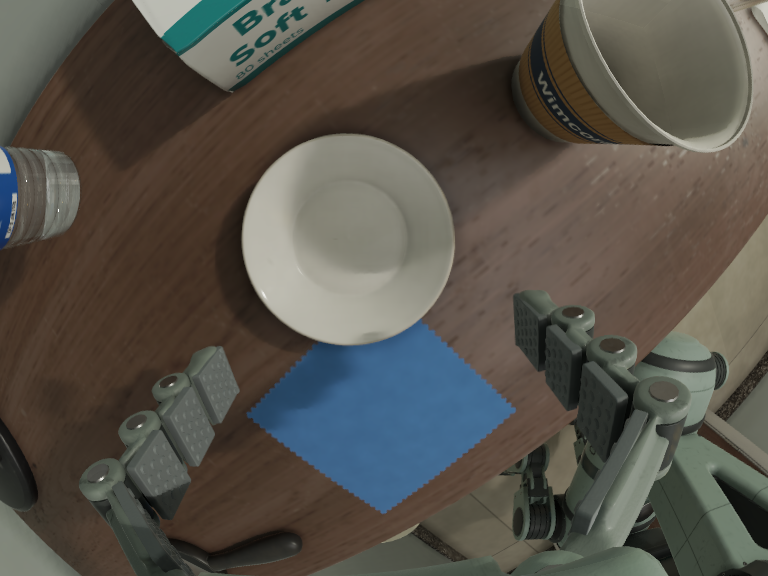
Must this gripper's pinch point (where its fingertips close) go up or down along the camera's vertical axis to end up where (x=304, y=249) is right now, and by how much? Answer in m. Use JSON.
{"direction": "up", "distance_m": 0.044}

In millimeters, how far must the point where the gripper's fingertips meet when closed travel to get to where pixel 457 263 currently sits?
92

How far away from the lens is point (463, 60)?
0.190 meters

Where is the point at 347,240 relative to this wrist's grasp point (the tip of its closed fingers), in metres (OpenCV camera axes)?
(-0.013, -0.048, 0.058)

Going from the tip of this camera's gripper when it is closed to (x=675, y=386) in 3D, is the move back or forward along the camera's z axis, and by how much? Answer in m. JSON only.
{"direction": "back", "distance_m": 0.078}

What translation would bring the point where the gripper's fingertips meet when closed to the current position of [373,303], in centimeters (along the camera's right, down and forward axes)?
(0.0, -1.4, 6.1)

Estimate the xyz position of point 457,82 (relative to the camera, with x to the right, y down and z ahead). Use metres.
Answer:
(0.041, -0.116, 0.194)

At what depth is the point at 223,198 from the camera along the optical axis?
207mm

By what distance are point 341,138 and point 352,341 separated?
104 millimetres

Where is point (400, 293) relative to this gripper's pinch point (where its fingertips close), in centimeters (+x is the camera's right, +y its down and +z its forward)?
(1.5, -2.0, 5.8)

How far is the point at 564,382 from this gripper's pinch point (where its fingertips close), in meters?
0.075

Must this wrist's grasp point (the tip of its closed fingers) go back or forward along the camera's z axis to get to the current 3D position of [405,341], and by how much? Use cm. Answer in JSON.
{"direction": "forward", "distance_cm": 7.9}

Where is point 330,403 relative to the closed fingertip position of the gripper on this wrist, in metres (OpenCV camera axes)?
(-0.028, 0.051, 0.088)

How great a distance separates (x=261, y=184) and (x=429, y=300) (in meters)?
0.104

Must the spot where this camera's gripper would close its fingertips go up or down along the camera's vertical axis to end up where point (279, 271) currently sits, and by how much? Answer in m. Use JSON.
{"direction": "up", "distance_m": 0.032}

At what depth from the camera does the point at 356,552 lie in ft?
0.889

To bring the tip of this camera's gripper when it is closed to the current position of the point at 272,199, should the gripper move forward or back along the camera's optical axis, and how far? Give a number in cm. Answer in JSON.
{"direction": "forward", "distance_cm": 4.2}

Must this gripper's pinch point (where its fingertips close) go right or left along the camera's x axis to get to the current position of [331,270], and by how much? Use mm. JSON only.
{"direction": "left", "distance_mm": 22}

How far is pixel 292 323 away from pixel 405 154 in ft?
0.341

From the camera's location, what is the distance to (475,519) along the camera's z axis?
1.310 m
